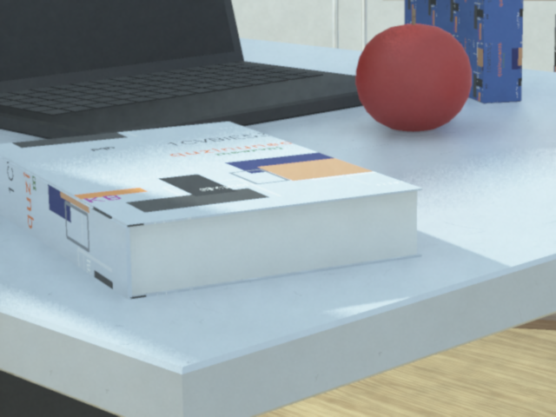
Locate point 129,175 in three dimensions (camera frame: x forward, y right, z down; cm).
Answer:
(79.1, -7.4, -1.7)

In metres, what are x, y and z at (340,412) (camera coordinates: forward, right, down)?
(2.338, 0.093, 0.300)

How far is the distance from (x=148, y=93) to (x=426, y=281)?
51.7cm

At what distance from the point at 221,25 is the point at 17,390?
462mm

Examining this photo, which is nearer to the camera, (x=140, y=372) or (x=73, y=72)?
(x=140, y=372)

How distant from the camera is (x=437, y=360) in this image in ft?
8.42

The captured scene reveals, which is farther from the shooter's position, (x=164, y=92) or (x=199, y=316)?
(x=164, y=92)

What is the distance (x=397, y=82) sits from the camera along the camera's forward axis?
1047 mm

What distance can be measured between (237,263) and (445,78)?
0.38 meters

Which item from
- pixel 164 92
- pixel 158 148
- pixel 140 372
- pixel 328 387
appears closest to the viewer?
pixel 140 372

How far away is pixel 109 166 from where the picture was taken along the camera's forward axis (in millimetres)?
813

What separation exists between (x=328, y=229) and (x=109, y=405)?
0.15m

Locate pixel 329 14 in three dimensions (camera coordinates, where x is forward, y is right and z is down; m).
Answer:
(4.637, 0.151, -0.568)

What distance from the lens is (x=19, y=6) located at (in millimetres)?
1230

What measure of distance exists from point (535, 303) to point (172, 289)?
0.17 meters

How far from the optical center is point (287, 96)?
1.17 meters

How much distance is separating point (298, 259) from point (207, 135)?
0.614ft

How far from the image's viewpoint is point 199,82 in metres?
1.25

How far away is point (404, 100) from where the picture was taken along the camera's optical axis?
1050 mm

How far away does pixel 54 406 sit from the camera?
5.336ft

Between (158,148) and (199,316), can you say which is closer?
(199,316)

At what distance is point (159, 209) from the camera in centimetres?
71.3

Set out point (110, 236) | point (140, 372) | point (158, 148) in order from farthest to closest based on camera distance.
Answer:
1. point (158, 148)
2. point (110, 236)
3. point (140, 372)
